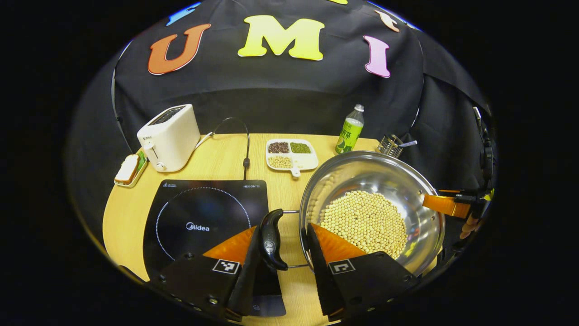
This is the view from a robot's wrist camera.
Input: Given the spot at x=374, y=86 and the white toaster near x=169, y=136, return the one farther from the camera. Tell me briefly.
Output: Probably the spot at x=374, y=86.
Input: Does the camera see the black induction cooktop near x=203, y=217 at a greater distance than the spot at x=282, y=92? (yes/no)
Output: No
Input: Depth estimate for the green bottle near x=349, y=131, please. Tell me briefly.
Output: 0.38 m or so.
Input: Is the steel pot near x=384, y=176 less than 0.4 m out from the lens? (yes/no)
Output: Yes
